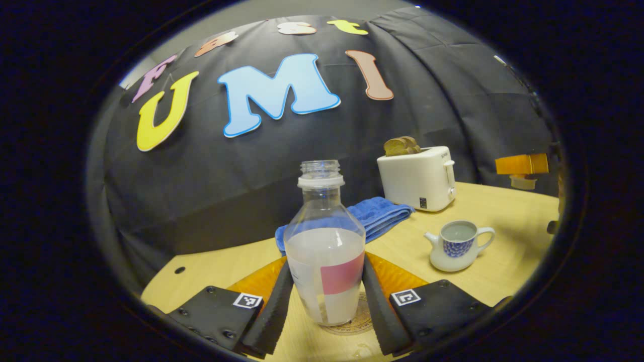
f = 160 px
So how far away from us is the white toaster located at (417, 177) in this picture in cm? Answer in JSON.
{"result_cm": 34.9}
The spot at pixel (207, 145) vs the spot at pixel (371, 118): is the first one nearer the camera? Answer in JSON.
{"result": true}
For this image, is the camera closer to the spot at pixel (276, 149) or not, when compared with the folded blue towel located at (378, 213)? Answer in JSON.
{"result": false}
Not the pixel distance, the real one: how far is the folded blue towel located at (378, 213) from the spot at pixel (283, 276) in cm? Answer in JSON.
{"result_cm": 34.0}
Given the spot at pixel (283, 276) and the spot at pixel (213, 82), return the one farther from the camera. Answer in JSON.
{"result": "spot at pixel (213, 82)"}
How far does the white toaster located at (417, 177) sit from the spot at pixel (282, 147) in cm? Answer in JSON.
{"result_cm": 38.5}
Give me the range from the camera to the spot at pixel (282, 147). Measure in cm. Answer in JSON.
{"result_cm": 45.1}
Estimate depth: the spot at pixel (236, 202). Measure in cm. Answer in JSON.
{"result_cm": 44.8}
